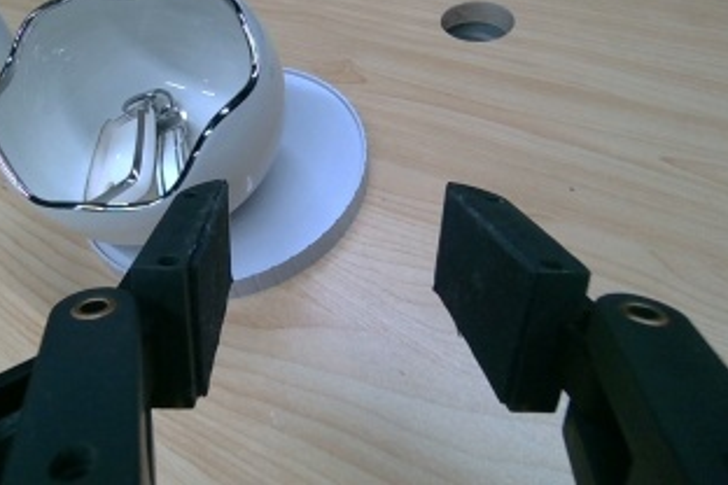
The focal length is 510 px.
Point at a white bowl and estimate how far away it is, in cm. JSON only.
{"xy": [134, 106], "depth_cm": 28.7}
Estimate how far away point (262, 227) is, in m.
0.257
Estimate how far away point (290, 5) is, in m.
0.407
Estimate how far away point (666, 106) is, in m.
0.287
